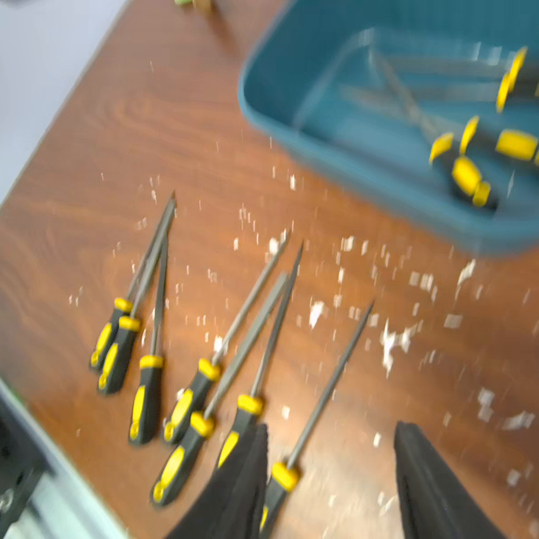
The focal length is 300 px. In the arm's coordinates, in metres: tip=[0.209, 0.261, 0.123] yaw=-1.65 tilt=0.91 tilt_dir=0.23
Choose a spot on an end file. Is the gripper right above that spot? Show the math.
End file: pixel (333, 380)
Where the gripper would land: (385, 425)
Error right in the picture ≈ -0.033 m
Error up in the picture ≈ 0.024 m
Picture right, in the arm's axes = (cos(yaw), sin(yaw)) = (cos(-1.65), sin(-1.65)) = (-0.079, -0.997)
Picture up, in the arm's axes = (-sin(yaw), cos(yaw)) = (0.997, -0.079)
Move = error right · picture right + error up · picture up = -0.033 · (-0.079, -0.997) + 0.024 · (0.997, -0.079) = (0.027, 0.031) m
New position = tip + move = (0.209, 0.261) + (0.027, 0.031) = (0.236, 0.292) m
Distance to move = √(0.027² + 0.031²) = 0.041 m
Lined up (within 0.02 m)? 0.041 ≥ 0.02, so no
